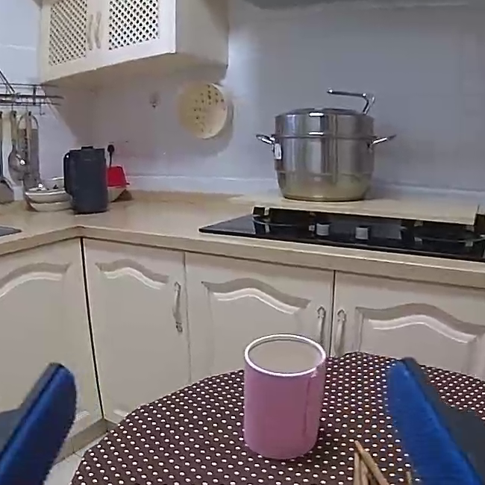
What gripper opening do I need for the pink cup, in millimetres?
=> 78
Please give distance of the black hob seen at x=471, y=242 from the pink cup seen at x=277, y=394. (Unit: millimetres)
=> 832
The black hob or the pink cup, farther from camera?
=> black hob
